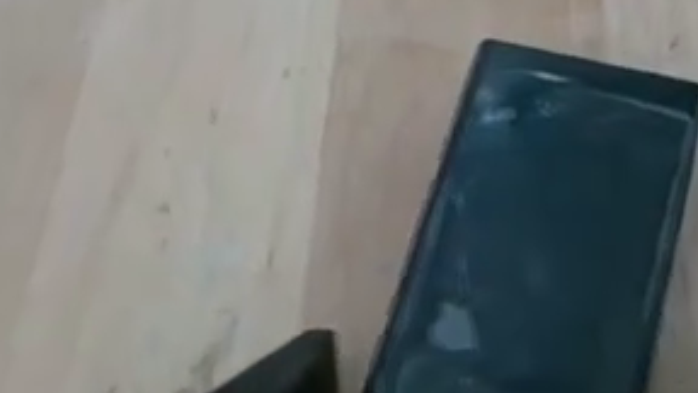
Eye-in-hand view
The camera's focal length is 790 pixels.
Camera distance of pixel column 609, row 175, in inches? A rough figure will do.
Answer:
Approximately 4 inches
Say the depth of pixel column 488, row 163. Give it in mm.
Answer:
Approximately 108 millimeters
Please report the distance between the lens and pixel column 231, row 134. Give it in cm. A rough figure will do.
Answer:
Approximately 14 centimeters
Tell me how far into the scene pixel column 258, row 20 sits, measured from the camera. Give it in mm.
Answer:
Approximately 148 millimeters
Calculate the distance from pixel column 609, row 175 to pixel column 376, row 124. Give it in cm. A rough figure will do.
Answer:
Approximately 4 centimeters
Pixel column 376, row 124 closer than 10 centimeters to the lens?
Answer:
No
